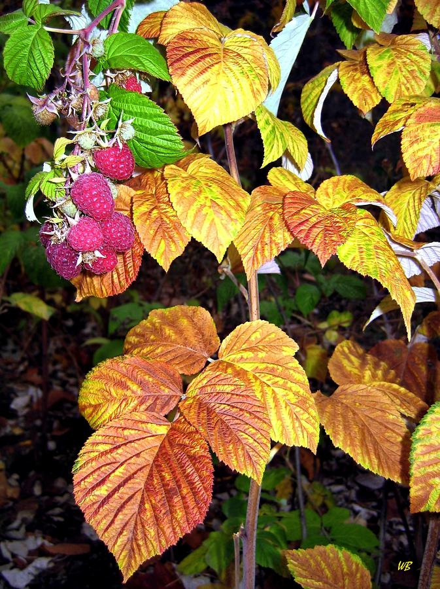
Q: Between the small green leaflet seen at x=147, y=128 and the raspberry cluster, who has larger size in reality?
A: The raspberry cluster.
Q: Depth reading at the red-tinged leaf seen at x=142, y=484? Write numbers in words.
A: Thirty-five centimetres.
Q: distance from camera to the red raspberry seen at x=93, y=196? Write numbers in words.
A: Thirty-six centimetres.
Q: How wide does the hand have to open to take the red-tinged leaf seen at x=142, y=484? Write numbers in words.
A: Six centimetres.
